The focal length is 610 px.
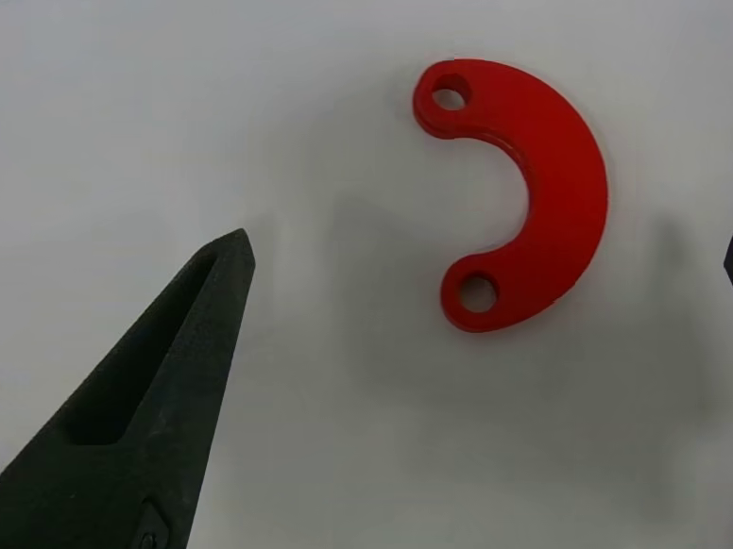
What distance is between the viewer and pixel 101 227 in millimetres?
164

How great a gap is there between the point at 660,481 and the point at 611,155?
0.083 metres

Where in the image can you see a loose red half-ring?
(558,194)

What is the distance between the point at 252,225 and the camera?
160mm

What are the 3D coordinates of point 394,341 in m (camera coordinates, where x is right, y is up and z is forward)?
(0.007, -0.017, 0.151)

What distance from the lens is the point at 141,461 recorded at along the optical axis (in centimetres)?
7.7

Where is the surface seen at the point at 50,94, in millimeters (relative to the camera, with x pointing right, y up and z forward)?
(-83, 48, 174)

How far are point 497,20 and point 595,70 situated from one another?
31mm

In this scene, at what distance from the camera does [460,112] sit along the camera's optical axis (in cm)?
15.5

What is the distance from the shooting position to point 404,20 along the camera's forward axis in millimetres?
168

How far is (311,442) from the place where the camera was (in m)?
0.148

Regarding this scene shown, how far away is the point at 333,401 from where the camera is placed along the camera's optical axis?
5.89 inches

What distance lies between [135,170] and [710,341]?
15.4 cm

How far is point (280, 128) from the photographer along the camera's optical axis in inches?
6.50
